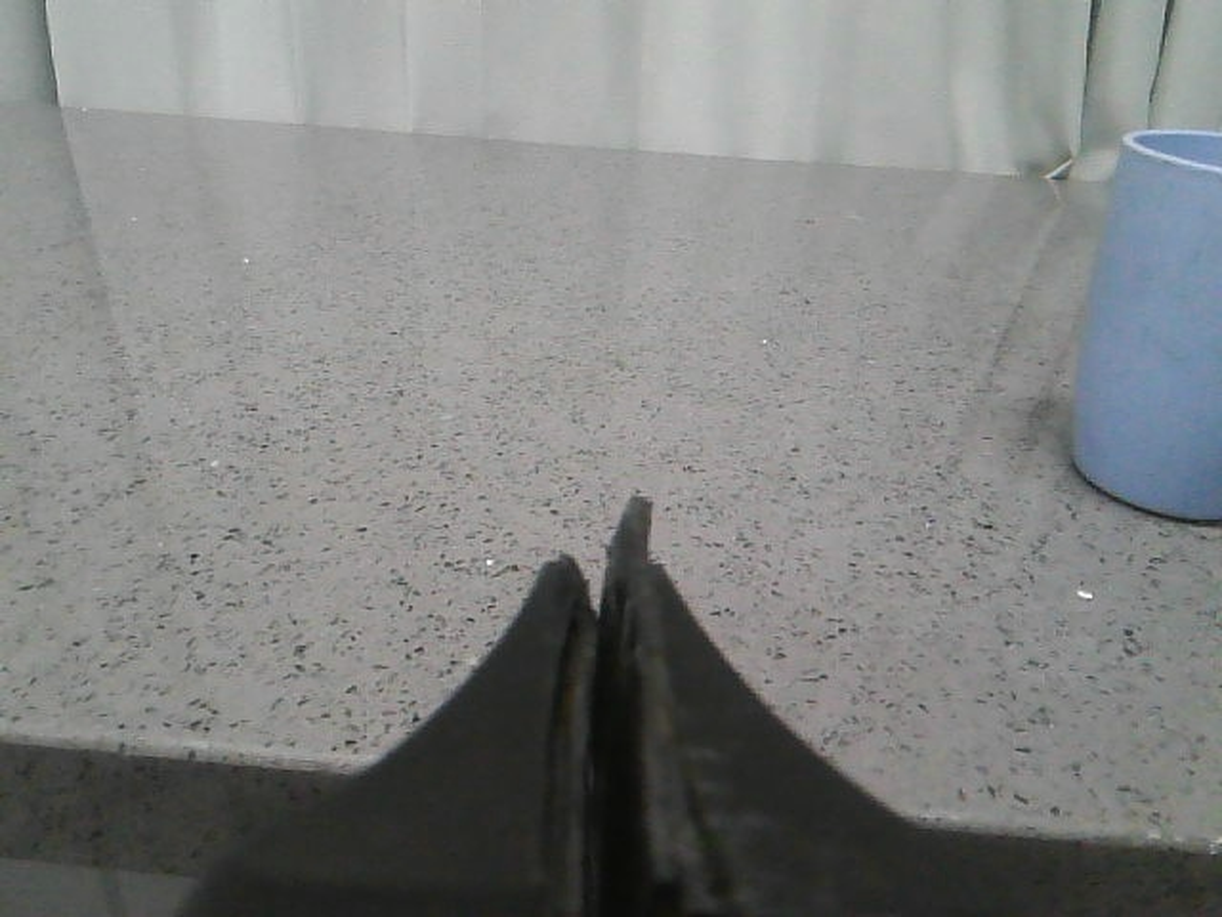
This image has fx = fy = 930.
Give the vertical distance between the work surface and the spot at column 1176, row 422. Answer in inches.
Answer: 1.3 inches
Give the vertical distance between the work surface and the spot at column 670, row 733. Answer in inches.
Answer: 3.8 inches
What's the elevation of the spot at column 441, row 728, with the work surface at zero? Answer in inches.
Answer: 3.8 inches
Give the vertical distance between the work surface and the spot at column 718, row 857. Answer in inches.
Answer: 4.0 inches
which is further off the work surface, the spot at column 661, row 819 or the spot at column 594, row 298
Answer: The spot at column 661, row 819
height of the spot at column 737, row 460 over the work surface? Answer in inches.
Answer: 0.0 inches
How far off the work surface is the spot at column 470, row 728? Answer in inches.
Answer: 3.8 inches
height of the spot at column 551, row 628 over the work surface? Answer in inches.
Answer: 3.6 inches
